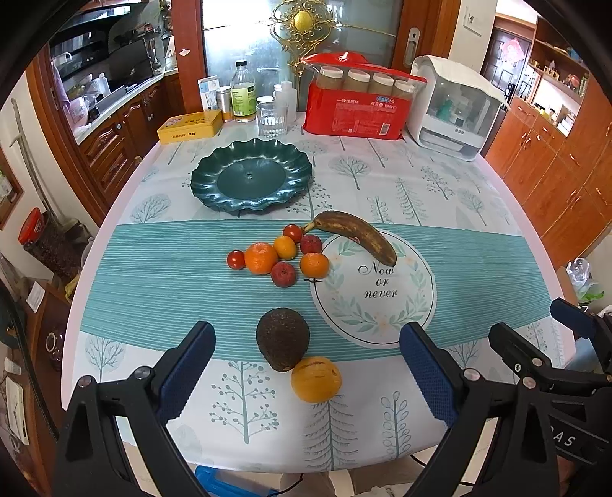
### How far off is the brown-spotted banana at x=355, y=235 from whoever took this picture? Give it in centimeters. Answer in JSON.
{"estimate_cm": 35.8}

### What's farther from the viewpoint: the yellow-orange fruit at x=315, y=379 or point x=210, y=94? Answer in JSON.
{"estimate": "point x=210, y=94"}

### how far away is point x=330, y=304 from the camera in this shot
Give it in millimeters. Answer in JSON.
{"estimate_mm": 318}

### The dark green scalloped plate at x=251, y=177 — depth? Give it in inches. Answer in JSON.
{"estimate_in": 17.6}

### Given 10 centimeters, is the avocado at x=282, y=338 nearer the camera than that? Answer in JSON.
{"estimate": false}

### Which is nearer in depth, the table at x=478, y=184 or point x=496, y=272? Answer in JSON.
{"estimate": "point x=496, y=272"}

